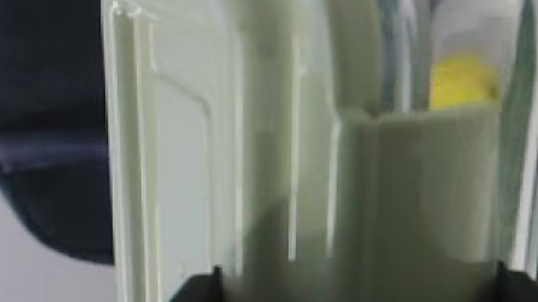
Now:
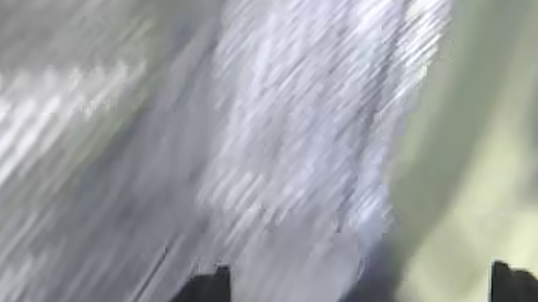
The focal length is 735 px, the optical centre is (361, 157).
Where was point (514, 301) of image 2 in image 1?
on the gripper
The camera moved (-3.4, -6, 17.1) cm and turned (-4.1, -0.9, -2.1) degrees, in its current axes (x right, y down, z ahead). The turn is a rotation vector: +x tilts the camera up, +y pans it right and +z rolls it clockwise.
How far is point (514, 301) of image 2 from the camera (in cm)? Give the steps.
In image 1: it moves with the camera, so can't triangulate
Depth by eye ≈ 10.2 cm
